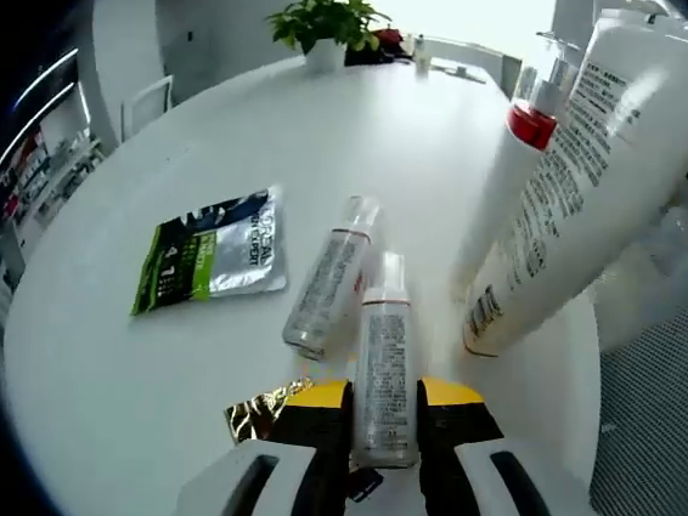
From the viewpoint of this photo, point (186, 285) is 18.3 cm away.
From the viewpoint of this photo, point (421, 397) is 8.9 cm away.
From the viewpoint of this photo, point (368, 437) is 8.2 cm away.
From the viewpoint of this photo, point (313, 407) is 8.3 cm away.
